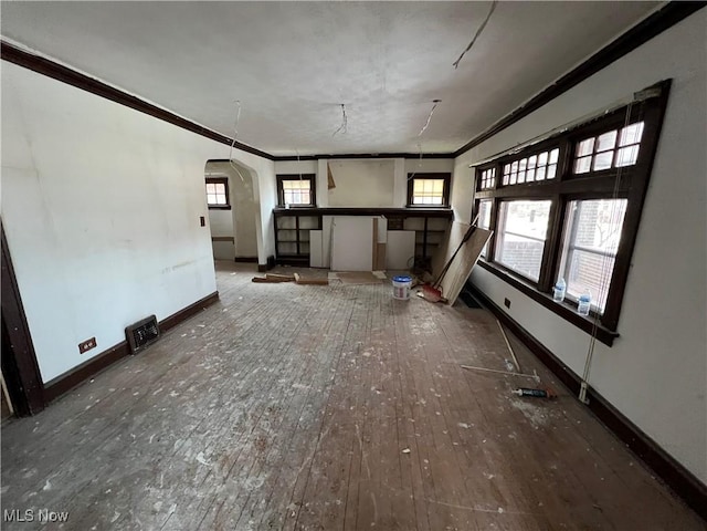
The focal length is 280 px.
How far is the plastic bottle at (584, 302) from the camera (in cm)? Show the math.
Endpoints: (586, 292), (583, 315)
Physical size: about 17.5 cm
Size in pixels = sqrt((586 - 583)^2 + (315 - 292)^2) = 23 px
Distance from the camera = focal length * physical size / size in pixels = 280 * 17.5 / 23 = 213.0 cm
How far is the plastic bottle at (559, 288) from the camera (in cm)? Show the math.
Endpoints: (561, 278), (557, 302)
Physical size: about 21.5 cm
Size in pixels = sqrt((561 - 557)^2 + (302 - 278)^2) = 24 px
Distance from the camera = focal length * physical size / size in pixels = 280 * 21.5 / 24 = 250.8 cm
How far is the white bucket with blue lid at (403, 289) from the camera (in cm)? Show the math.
Endpoints: (402, 275), (402, 300)
Physical size: about 38.4 cm
Size in pixels = 300 - 275 = 25 px
Distance from the camera = focal length * physical size / size in pixels = 280 * 38.4 / 25 = 430.1 cm
